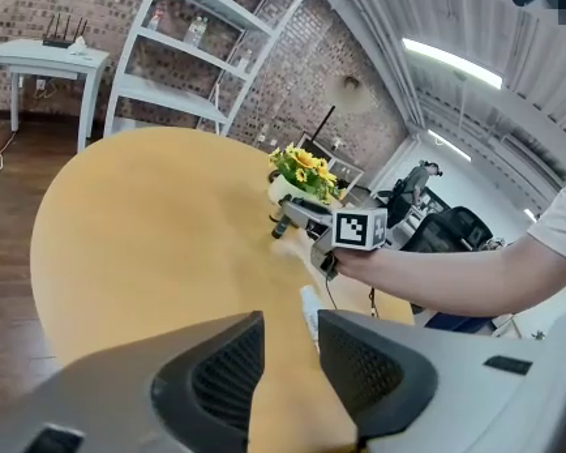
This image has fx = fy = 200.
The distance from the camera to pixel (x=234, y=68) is 4 feet.
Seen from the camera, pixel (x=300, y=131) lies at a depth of 10 feet.
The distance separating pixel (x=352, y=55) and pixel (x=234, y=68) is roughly 7 feet.
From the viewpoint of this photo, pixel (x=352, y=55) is 8 feet away.
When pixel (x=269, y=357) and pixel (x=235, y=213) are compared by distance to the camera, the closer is pixel (x=269, y=357).
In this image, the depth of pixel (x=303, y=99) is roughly 8 feet.
